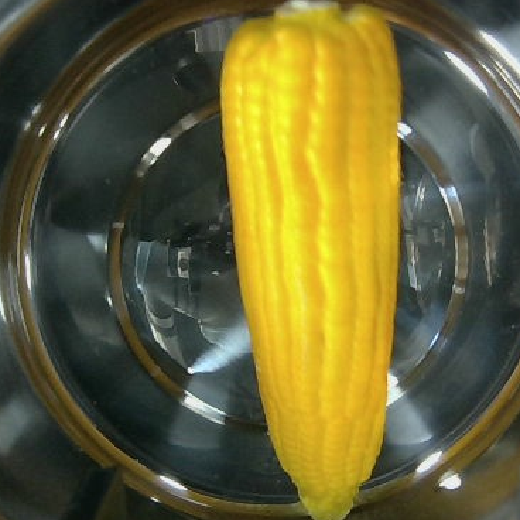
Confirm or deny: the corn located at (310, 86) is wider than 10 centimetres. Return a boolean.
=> false
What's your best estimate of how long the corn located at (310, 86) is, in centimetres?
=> 16.6 centimetres
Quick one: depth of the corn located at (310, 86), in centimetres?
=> 17.1 centimetres
